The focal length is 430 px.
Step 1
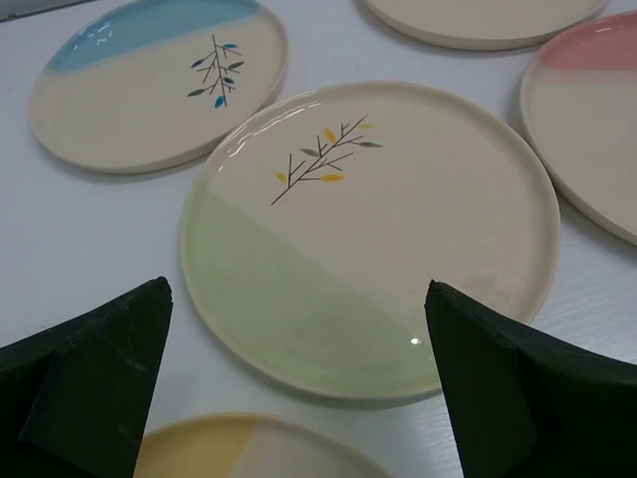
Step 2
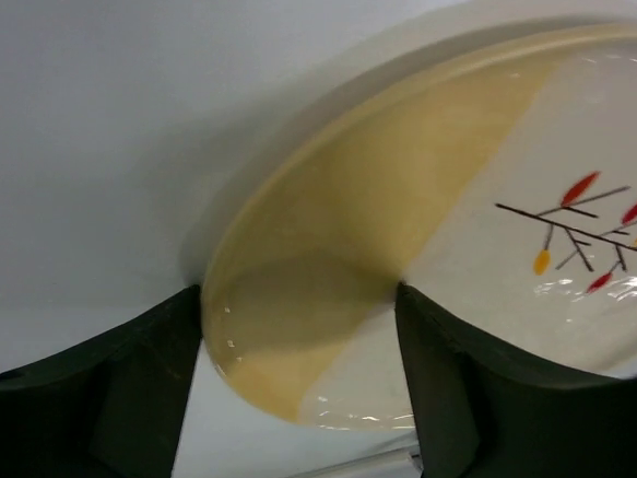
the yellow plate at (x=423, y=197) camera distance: 12.1 centimetres
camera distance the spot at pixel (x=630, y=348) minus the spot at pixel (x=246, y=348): 5.0 centimetres
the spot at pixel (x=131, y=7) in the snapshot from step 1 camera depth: 39.4 centimetres
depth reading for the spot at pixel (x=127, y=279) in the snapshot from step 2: 13.8 centimetres
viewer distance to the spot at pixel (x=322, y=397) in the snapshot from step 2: 20.0 centimetres
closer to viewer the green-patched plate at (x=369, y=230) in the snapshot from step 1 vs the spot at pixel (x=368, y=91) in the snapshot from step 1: the green-patched plate at (x=369, y=230) in the snapshot from step 1
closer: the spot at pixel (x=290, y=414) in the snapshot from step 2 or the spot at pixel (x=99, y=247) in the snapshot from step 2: the spot at pixel (x=99, y=247) in the snapshot from step 2
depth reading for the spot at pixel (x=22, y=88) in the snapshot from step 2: 9.1 centimetres
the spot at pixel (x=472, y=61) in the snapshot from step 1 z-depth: 31.1 centimetres
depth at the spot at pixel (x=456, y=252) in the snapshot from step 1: 23.0 centimetres
